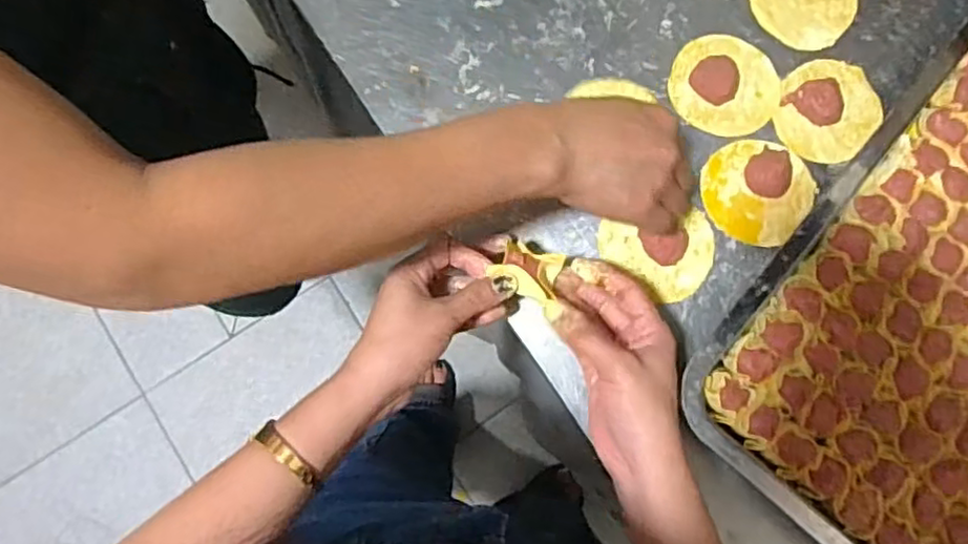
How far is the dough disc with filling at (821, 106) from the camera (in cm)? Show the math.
Edge pixels: (772, 117), (883, 116)
True size ≈ 8.6 cm
Size in pixels = √((883 - 772)² + (117 - 116)²) = 111 px
Focal length ≈ 690 px
Distance from the camera = focal length × true size / size in pixels = 690 × 8.6 / 111 = 53.5 cm
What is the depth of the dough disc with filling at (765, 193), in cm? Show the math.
Edge pixels: (699, 192), (817, 192)
True size ≈ 9.0 cm
Size in pixels = 817 - 699 = 118 px
Distance from the camera = focal length × true size / size in pixels = 690 × 9.0 / 118 = 52.6 cm
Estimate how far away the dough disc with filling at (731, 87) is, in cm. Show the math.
Edge pixels: (666, 87), (781, 87)
True size ≈ 9.0 cm
Size in pixels = 781 - 666 = 115 px
Distance from the camera = focal length × true size / size in pixels = 690 × 9.0 / 115 = 54.0 cm
